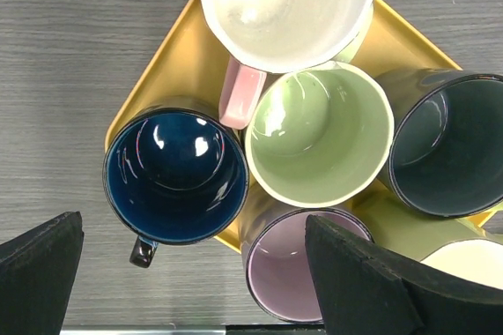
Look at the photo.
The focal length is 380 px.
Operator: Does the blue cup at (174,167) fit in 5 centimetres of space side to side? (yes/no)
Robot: no
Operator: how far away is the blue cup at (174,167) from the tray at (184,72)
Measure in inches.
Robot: ~3.0 inches
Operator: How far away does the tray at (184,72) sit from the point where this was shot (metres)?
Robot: ~0.296 metres
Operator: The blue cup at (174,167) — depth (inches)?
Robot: ~12.3 inches
